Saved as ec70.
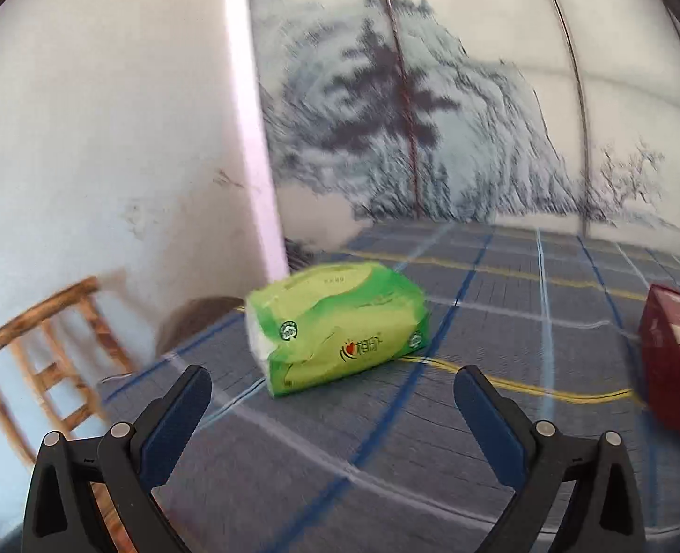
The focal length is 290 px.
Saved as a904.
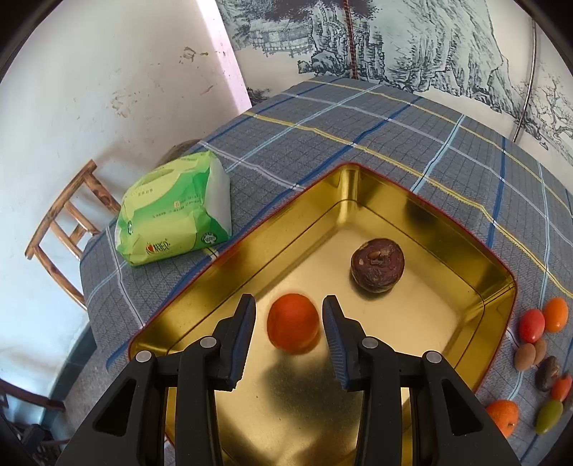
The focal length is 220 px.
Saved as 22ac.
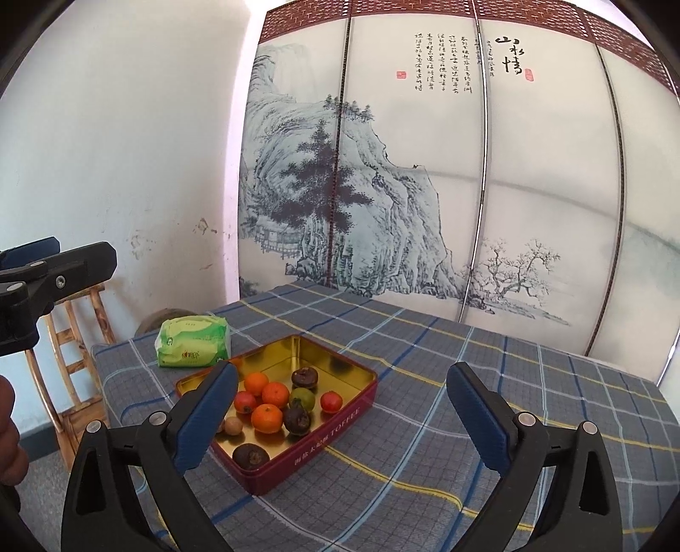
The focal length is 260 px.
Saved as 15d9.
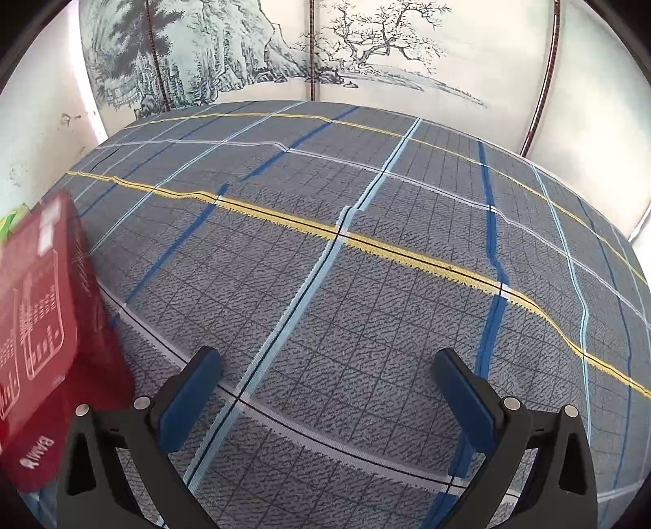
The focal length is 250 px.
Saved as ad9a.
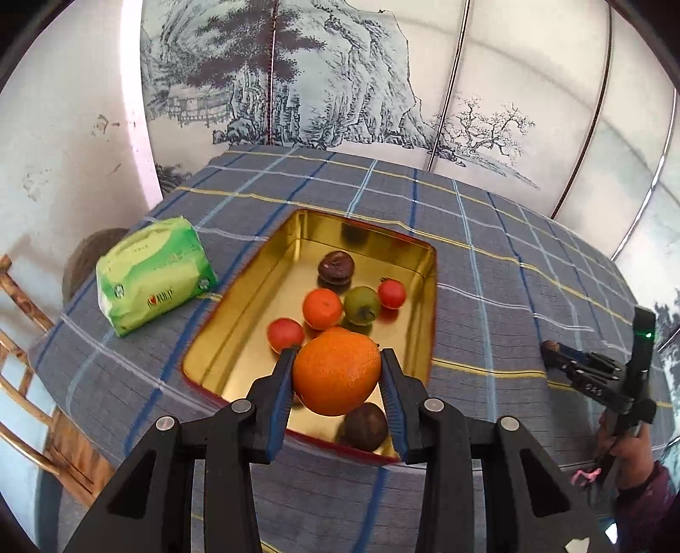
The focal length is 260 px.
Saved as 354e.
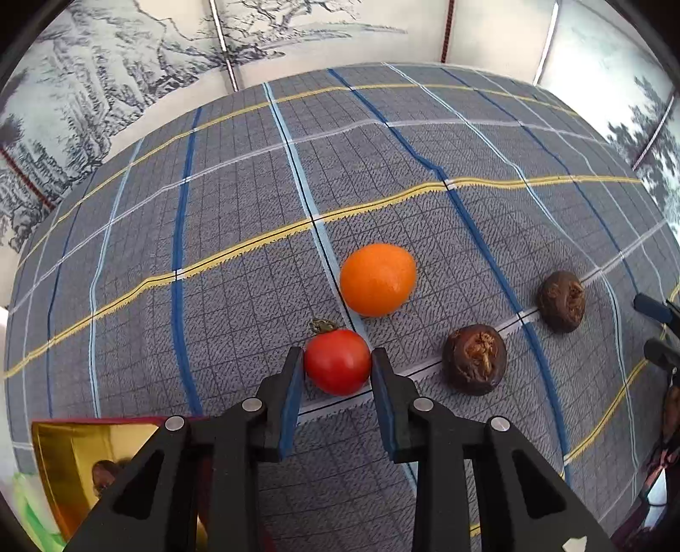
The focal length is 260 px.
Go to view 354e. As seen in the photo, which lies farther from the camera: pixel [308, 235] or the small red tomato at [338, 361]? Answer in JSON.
{"value": "pixel [308, 235]"}
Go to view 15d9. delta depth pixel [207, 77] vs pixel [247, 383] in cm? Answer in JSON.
{"value_cm": 35.9}
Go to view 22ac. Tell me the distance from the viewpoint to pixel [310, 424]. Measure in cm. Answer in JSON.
{"value_cm": 31.5}
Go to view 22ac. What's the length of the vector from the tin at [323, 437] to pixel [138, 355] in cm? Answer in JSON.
{"value_cm": 38.5}
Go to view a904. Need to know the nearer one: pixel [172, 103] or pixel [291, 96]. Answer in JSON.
{"value": "pixel [291, 96]"}
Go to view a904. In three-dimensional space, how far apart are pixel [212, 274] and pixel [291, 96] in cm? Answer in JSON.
{"value_cm": 42.3}
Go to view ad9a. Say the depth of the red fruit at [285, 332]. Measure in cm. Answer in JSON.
{"value_cm": 21.6}
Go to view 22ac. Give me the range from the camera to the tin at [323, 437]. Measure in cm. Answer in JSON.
{"value_cm": 26.7}
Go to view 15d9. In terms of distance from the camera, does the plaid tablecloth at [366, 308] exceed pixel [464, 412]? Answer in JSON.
{"value": true}
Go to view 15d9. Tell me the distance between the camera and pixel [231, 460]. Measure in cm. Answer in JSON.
{"value_cm": 8.2}
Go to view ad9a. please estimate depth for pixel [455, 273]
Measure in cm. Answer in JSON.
{"value_cm": 33.9}
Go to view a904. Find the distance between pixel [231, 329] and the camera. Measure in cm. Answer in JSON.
{"value_cm": 8.8}
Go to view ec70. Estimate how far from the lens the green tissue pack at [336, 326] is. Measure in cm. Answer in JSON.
{"value_cm": 19.8}
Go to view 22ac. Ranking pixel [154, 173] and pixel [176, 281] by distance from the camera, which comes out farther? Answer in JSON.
{"value": "pixel [176, 281]"}
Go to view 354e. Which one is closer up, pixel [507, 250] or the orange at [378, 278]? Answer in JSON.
{"value": "orange at [378, 278]"}
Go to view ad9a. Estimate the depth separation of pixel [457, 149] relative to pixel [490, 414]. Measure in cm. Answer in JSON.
{"value_cm": 43.8}
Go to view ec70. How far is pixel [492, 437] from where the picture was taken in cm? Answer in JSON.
{"value_cm": 7.1}
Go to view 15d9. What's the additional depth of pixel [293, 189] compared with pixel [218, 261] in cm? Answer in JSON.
{"value_cm": 4.6}
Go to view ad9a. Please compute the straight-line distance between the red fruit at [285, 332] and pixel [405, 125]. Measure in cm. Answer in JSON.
{"value_cm": 69.1}
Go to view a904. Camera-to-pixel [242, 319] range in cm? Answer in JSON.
{"value_cm": 9.5}
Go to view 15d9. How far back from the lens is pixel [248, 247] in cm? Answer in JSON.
{"value_cm": 15.4}
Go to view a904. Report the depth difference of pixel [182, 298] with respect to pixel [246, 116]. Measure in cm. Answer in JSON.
{"value_cm": -23.3}
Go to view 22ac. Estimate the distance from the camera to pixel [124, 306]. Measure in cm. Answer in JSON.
{"value_cm": 78.7}
